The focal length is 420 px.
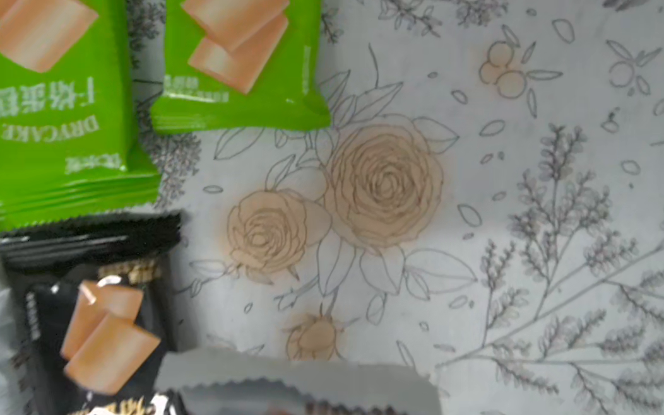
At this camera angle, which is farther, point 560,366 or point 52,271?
point 560,366

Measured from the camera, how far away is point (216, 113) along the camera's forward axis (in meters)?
0.12

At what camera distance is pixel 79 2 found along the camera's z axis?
107 mm

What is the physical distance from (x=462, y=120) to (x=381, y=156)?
29 millimetres

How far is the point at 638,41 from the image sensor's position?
0.14m

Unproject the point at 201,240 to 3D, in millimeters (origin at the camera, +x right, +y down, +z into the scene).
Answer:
(-44, 10, 139)

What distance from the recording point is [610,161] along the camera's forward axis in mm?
152

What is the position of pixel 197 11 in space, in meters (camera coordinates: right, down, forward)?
(-0.038, -0.051, 0.113)

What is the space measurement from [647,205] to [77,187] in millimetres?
185

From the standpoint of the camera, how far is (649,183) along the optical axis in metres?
0.15

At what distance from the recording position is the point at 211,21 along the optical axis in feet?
0.37

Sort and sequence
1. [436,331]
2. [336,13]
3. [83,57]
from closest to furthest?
[83,57] < [336,13] < [436,331]

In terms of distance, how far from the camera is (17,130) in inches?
4.36

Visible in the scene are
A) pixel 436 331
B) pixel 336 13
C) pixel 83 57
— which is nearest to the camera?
pixel 83 57

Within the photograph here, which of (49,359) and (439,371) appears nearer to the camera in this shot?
(49,359)

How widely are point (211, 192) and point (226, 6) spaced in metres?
0.05

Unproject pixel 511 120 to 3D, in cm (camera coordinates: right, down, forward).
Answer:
(5.9, -2.7, 14.5)

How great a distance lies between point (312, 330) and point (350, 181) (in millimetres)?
50

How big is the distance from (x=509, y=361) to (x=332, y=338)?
0.211ft

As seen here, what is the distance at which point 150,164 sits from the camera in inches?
4.79

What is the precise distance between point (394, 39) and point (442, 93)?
23 mm

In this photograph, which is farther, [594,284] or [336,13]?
[594,284]

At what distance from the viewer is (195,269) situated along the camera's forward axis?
14.0 centimetres
